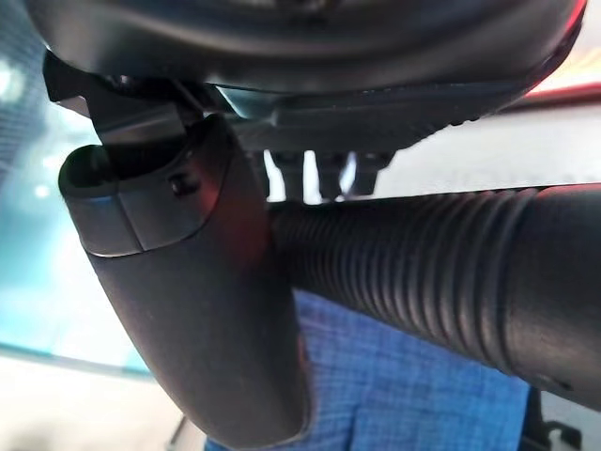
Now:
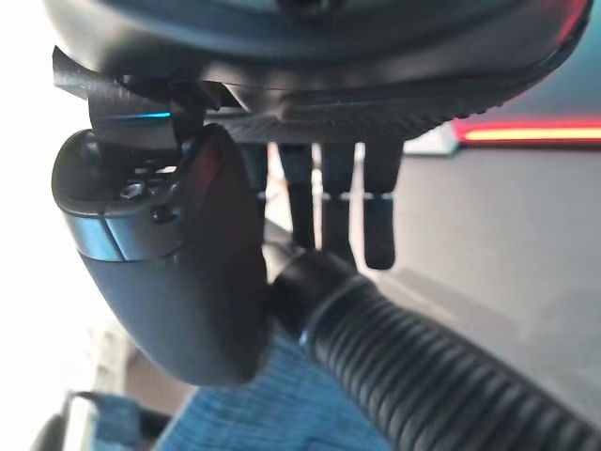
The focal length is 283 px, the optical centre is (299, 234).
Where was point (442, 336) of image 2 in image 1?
[302, 210]
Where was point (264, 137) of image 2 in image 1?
on the gripper
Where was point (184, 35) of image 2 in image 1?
on the gripper
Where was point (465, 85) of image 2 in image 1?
on the gripper
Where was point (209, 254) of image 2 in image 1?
on the gripper
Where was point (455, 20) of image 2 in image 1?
on the gripper
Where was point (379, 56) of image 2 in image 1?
on the gripper
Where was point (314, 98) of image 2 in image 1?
on the gripper
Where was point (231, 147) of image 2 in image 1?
on the gripper
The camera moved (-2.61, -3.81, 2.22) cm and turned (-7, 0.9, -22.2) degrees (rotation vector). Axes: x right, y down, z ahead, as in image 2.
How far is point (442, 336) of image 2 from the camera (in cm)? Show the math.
In image 1: (302, 210)
Lens distortion: small
With the camera's turn undone = (302, 210) rotated by (7, -0.9, 22.2) degrees = (313, 178)
Shift in y = 178 − 336 = -158 px
Pixels from centre = 178 − 234 = -56 px
Depth = (focal length × move down − pixels from centre × move ahead) / shift = (283 × (-3.81) − (-56) × 2.22) / (-158) = (-1078.23 − (-124.32)) / (-158) = -953.91 / (-158) = 6.0 cm
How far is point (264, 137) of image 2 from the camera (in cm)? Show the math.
In image 1: it moves with the camera, so can't triangulate
Depth by eye ≈ 8.7 cm
